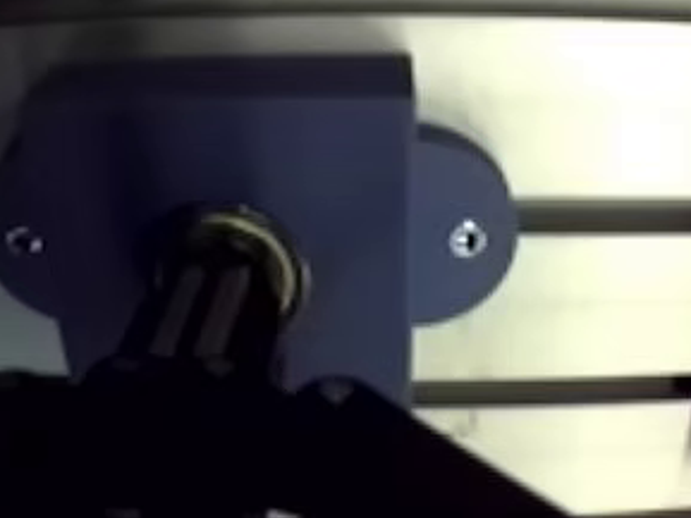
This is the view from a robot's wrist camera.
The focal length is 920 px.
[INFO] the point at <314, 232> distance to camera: 7 inches
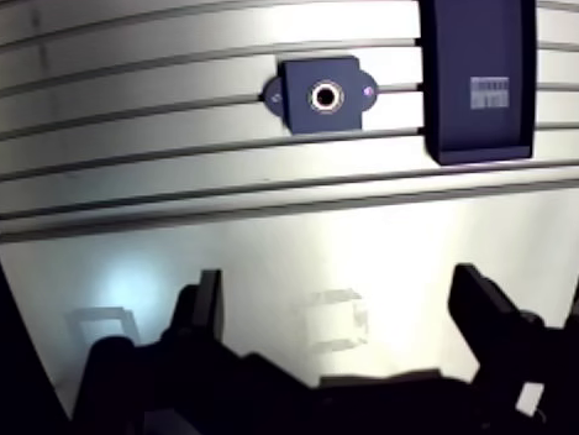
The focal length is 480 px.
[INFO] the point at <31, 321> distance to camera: 22 inches
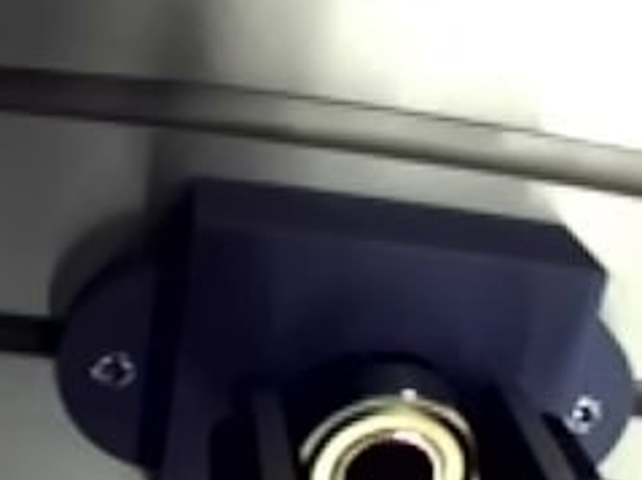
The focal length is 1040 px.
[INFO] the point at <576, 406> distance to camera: 8 inches
